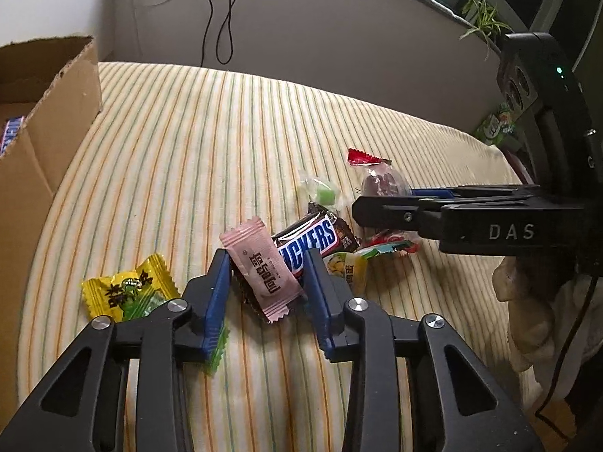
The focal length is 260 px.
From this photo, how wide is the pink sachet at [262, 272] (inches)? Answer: 0.8
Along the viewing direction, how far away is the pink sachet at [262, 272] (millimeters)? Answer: 113
